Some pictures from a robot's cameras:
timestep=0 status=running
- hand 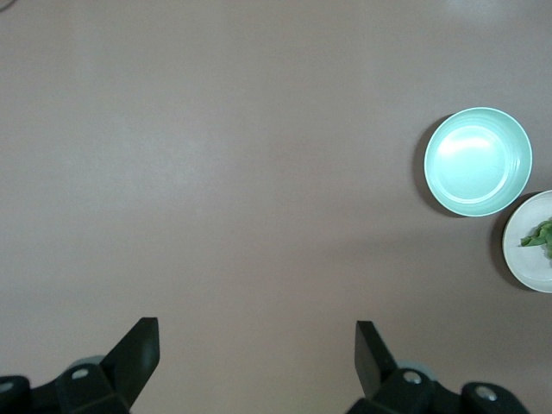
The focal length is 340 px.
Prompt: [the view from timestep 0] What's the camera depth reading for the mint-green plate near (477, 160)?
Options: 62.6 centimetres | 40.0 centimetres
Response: 62.6 centimetres

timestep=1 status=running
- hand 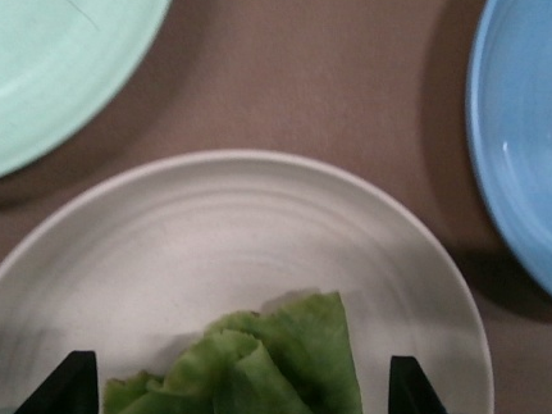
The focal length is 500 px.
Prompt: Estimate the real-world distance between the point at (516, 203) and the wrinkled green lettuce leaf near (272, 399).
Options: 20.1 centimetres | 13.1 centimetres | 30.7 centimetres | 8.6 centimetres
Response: 13.1 centimetres

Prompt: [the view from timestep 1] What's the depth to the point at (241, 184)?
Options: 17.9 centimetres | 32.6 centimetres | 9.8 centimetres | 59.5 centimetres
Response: 17.9 centimetres

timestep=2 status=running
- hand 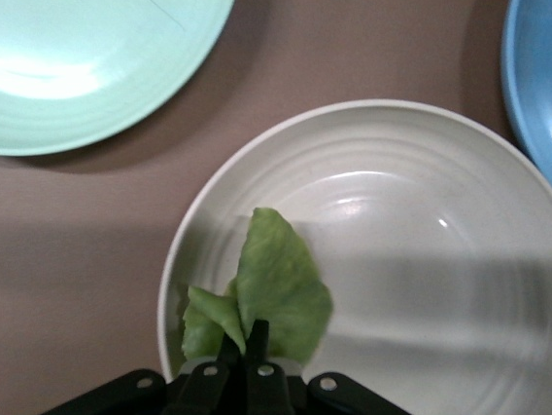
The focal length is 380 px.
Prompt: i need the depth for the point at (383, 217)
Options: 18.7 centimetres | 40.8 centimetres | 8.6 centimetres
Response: 18.7 centimetres

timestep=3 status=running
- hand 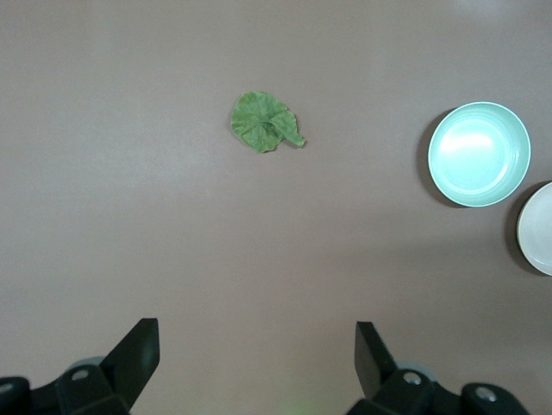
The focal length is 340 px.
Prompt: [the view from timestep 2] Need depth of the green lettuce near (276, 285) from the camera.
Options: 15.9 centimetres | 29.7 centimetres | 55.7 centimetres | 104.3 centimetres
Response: 15.9 centimetres

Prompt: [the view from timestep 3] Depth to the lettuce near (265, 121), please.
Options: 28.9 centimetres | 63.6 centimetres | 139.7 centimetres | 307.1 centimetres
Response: 63.6 centimetres

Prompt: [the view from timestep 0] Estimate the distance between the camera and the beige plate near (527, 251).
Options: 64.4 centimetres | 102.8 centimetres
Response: 64.4 centimetres

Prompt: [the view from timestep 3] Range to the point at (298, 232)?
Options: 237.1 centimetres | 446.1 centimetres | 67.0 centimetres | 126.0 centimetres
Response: 67.0 centimetres

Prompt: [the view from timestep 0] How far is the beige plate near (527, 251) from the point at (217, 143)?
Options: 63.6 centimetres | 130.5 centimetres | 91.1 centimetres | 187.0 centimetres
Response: 63.6 centimetres

